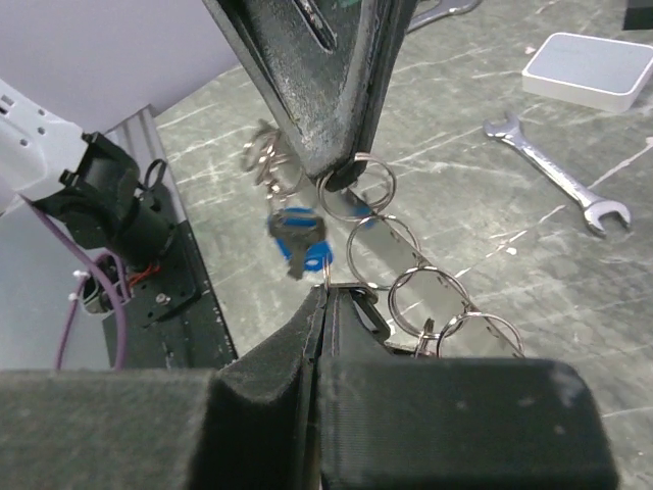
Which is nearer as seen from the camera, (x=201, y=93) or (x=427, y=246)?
(x=427, y=246)

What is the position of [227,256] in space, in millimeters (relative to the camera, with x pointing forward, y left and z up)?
(486, 107, -13)

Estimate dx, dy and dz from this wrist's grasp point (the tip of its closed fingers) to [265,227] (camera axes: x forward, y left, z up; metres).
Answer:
(0.338, 0.067, 0.037)

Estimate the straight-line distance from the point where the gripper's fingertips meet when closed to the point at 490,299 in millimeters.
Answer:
244

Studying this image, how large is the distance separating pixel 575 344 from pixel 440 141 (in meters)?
0.241

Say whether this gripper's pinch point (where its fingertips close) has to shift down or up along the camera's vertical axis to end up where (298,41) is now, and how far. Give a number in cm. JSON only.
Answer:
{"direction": "up", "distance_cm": 7.6}

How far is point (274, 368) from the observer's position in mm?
81

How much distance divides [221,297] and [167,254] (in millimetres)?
95

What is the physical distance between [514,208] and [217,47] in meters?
0.528

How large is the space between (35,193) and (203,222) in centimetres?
17.6

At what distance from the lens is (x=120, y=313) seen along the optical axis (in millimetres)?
424

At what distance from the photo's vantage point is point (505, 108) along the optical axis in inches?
17.69

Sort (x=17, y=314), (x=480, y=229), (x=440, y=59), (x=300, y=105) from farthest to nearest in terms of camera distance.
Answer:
(x=17, y=314), (x=440, y=59), (x=480, y=229), (x=300, y=105)

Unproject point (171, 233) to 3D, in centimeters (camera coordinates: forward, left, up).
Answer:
(51.5, 17.6, 1.3)

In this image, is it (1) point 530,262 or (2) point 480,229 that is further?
(2) point 480,229

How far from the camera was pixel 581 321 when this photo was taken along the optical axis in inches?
12.57

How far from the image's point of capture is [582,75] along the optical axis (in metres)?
0.411

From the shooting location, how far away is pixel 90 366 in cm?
47.3

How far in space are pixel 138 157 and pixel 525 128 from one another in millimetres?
518

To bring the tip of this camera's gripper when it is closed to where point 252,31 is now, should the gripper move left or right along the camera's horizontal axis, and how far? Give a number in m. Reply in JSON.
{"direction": "left", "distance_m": 0.024}

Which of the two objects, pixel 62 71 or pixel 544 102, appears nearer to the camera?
pixel 544 102

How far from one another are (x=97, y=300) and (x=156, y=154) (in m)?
0.229

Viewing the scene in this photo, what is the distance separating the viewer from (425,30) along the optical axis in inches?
22.25

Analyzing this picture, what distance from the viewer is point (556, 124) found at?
41.7cm

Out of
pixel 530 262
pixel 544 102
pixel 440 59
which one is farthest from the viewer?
pixel 440 59

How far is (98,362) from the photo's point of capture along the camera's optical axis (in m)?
0.470

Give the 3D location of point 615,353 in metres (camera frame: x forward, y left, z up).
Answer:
(0.300, -0.204, -0.077)
